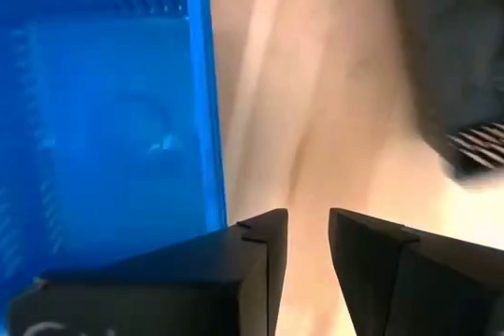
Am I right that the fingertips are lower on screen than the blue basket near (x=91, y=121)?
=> yes
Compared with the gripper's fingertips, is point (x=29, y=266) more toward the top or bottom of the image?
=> bottom
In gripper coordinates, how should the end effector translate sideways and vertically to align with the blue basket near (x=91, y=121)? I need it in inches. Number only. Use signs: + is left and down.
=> (5.0, -0.8)
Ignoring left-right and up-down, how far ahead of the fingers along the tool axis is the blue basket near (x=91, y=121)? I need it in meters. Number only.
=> 0.087
